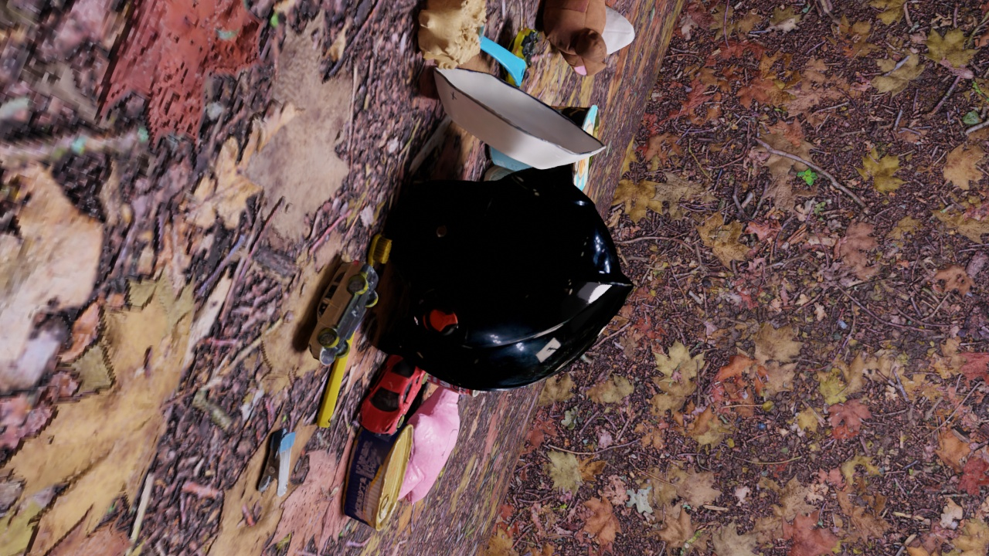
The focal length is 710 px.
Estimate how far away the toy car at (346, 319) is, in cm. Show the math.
Edge pixels: (370, 265), (312, 355)
True size ≈ 9.0 cm
Size in pixels = sqrt((370 - 312)^2 + (355 - 265)^2) = 107 px
Distance = focal length * true size / size in pixels = 710 * 9.0 / 107 = 59.7 cm
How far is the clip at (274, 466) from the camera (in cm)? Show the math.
Edge pixels: (293, 432), (277, 495)
True size ≈ 5.5 cm
Size in pixels = sqrt((293 - 277)^2 + (495 - 432)^2) = 65 px
Distance = focal length * true size / size in pixels = 710 * 5.5 / 65 = 60.1 cm
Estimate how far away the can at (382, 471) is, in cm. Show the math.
Edge pixels: (407, 424), (378, 529)
True size ≈ 12.8 cm
Size in pixels = sqrt((407 - 378)^2 + (529 - 424)^2) = 109 px
Distance = focal length * true size / size in pixels = 710 * 12.8 / 109 = 83.4 cm
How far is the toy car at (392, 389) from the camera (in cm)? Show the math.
Edge pixels: (410, 364), (371, 432)
True size ≈ 8.8 cm
Size in pixels = sqrt((410 - 371)^2 + (432 - 364)^2) = 78 px
Distance = focal length * true size / size in pixels = 710 * 8.8 / 78 = 80.1 cm
